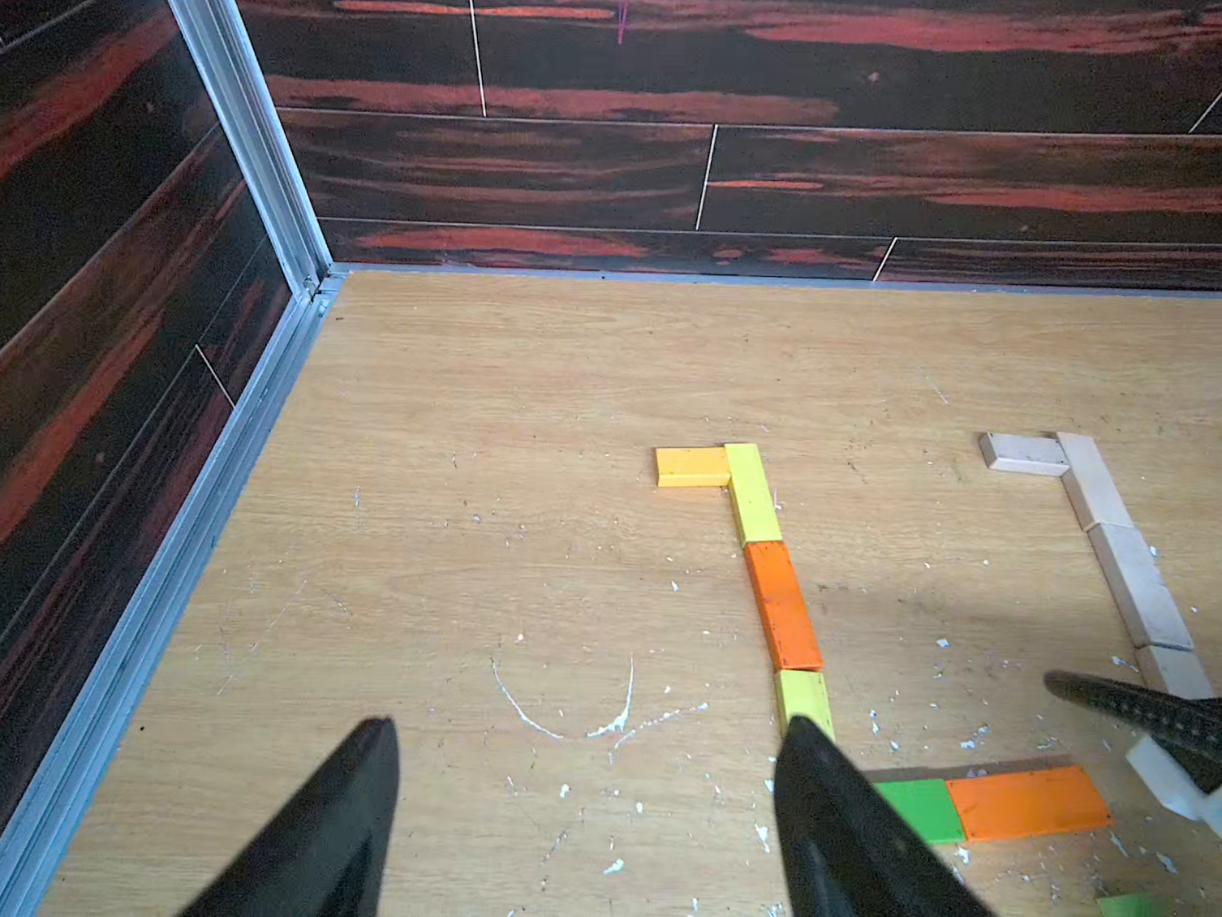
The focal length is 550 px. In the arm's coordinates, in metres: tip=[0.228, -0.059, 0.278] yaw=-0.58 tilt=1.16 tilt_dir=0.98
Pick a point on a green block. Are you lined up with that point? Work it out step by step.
Green block: at (920, 800)
Going straight down, the gripper lands at: (559, 867)
Gap right in the image ~ 0.214 m
Gap up in the image ~ 0.029 m
Image right, in the arm's axes = (cos(yaw), sin(yaw)) = (cos(-0.58), sin(-0.58)) = (0.836, -0.548)
Image up, in the arm's axes = (-sin(yaw), cos(yaw)) = (0.548, 0.836)
Move = gap right * image right + gap up * image up = 0.214 * (0.836, -0.548) + 0.029 * (0.548, 0.836) = (0.195, -0.093) m
Target = tip + move = (0.228, -0.059) + (0.195, -0.093) = (0.423, -0.152) m
Distance to move = sqrt(0.195**2 + (-0.093)**2) = 0.216 m
Lined up (within 0.02 m)? 0.216 >= 0.02, so no
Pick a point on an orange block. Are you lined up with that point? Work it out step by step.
Orange block: at (785, 617)
Going straight down, the gripper lands at: (559, 867)
Gap right in the image ~ 0.154 m
Gap up in the image ~ 0.130 m
Image right, in the arm's axes = (cos(yaw), sin(yaw)) = (cos(-0.58), sin(-0.58)) = (0.836, -0.548)
Image up, in the arm's axes = (-sin(yaw), cos(yaw)) = (0.548, 0.836)
Move = gap right * image right + gap up * image up = 0.154 * (0.836, -0.548) + 0.130 * (0.548, 0.836) = (0.200, 0.024) m
Target = tip + move = (0.228, -0.059) + (0.200, 0.024) = (0.428, -0.035) m
Distance to move = sqrt(0.200**2 + 0.024**2) = 0.201 m
Lined up (within 0.02 m)? 0.201 >= 0.02, so no
